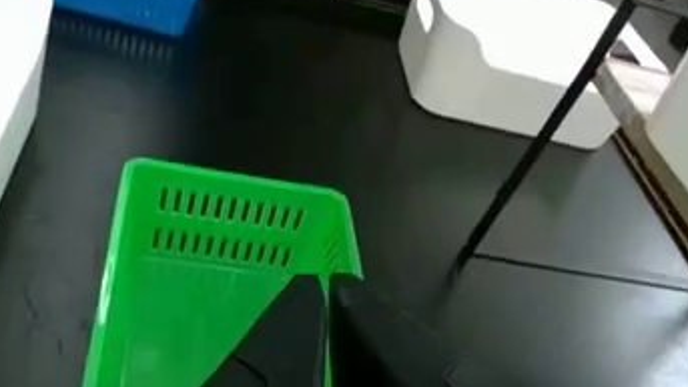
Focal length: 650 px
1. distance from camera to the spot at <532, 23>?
58.0 cm
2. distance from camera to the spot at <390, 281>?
38.7 cm
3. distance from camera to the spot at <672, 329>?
43.9 cm
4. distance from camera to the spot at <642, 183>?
57.1 cm
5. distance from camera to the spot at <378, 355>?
7.6 cm
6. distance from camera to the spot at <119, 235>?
26.1 cm
